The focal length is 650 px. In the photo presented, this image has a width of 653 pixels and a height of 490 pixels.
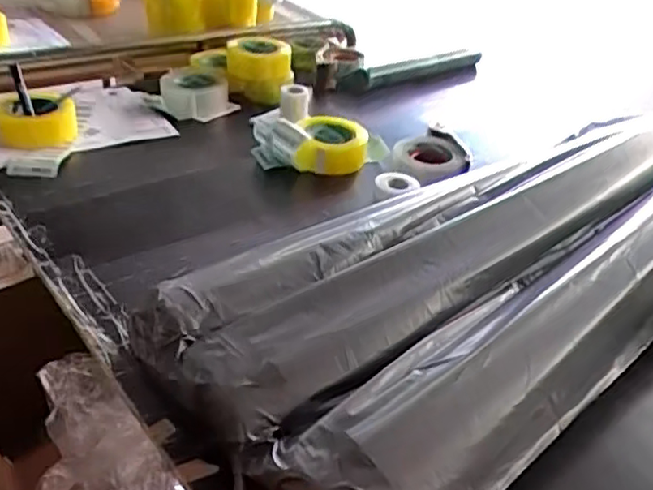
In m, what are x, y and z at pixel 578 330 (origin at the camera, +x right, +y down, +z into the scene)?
(0.237, 0.080, 0.610)

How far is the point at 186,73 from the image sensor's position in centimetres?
131.4

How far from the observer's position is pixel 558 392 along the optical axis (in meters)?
0.577

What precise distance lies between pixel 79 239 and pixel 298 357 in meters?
0.538

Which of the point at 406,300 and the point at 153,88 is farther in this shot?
the point at 153,88

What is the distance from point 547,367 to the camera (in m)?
0.578

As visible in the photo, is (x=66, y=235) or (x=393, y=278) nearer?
(x=393, y=278)

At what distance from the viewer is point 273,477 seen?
19.49 inches

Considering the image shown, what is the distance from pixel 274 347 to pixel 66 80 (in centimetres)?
87.1

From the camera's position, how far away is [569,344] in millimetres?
599

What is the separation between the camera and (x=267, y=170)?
3.456 feet

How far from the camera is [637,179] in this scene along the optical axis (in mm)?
847

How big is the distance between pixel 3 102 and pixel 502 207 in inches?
34.40

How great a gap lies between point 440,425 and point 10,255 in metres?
1.520

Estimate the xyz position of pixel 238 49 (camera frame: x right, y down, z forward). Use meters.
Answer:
(-0.177, -0.393, 1.301)

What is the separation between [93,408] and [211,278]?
383 mm

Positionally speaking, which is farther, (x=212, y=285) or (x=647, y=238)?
(x=647, y=238)

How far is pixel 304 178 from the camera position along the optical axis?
1050 mm

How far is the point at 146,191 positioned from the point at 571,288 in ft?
2.040

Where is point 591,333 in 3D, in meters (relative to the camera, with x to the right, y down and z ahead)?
(0.252, 0.084, 0.616)

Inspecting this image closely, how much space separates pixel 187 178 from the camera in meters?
1.002

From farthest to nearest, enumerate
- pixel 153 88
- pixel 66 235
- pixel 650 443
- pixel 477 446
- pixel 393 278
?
pixel 153 88
pixel 66 235
pixel 650 443
pixel 393 278
pixel 477 446

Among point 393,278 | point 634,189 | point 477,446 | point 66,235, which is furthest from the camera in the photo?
point 66,235
